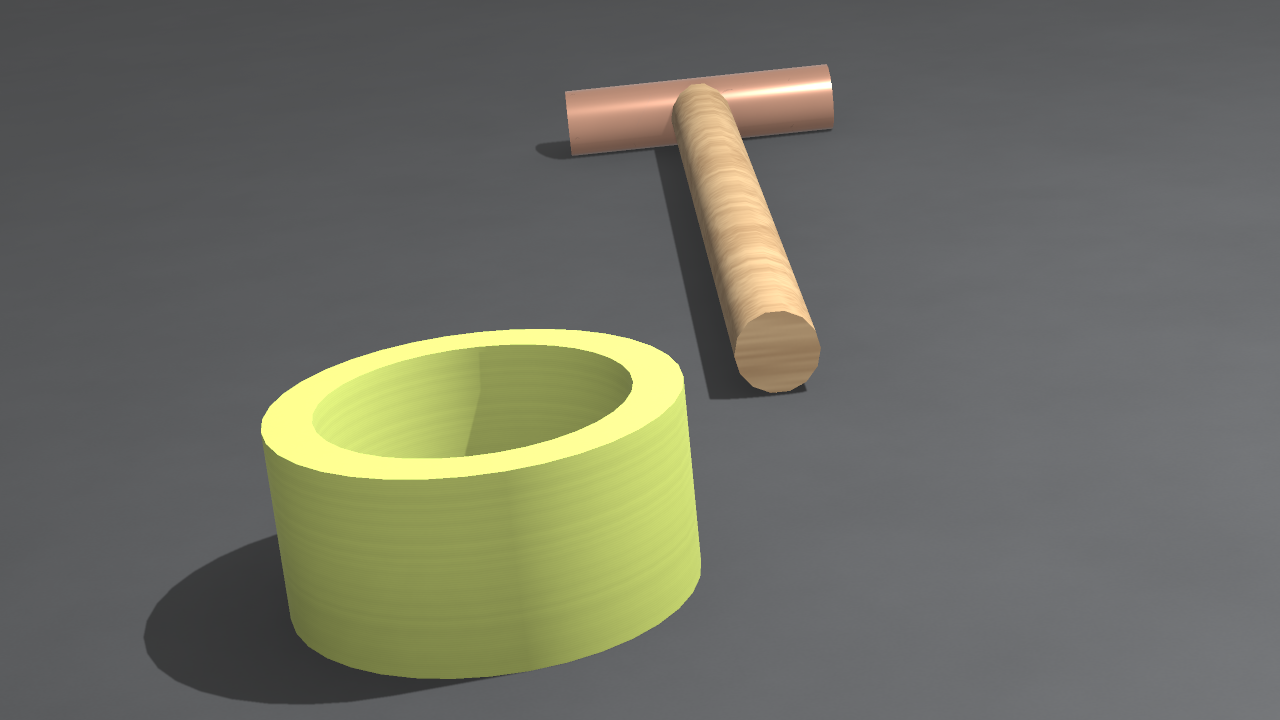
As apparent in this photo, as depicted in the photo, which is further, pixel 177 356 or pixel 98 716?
pixel 177 356

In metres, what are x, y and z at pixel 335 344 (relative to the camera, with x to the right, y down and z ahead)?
(-0.099, -0.005, 0.743)

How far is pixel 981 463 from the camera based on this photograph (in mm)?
595

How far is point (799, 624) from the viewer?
0.515 metres

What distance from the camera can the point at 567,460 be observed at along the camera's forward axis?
0.495 metres

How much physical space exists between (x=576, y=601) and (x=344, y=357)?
0.244 m

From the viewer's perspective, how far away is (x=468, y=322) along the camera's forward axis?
2.466 ft

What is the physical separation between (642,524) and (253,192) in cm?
47.7

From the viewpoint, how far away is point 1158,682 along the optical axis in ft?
1.553

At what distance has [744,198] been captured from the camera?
0.768m

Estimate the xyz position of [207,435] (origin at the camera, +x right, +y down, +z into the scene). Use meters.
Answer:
(-0.128, 0.022, 0.672)

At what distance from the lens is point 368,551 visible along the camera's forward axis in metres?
0.501

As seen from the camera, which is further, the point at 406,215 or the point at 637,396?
the point at 406,215

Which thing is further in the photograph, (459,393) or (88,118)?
(88,118)

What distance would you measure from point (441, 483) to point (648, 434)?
0.050m

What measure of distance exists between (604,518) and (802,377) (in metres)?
0.164

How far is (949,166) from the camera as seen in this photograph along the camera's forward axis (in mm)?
880

